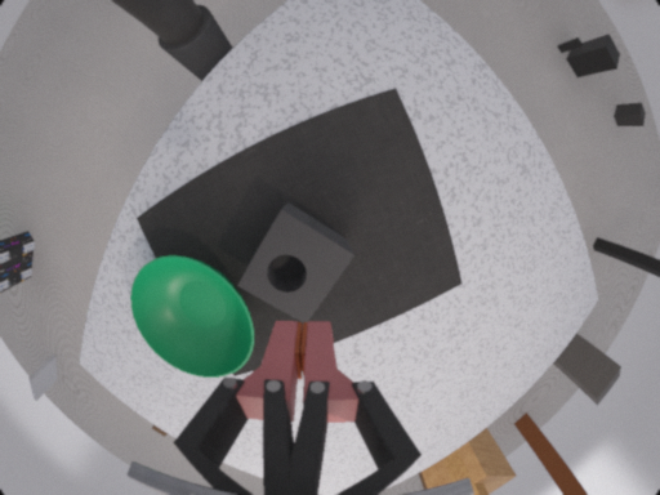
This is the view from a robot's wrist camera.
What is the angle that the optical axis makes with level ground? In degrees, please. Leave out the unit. 75
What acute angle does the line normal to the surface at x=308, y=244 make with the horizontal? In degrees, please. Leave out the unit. 90
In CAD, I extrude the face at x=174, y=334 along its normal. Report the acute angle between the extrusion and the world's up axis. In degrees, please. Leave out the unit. 48
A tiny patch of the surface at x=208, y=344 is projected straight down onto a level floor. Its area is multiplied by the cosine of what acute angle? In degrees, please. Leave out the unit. 43
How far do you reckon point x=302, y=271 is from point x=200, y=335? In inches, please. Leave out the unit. 8
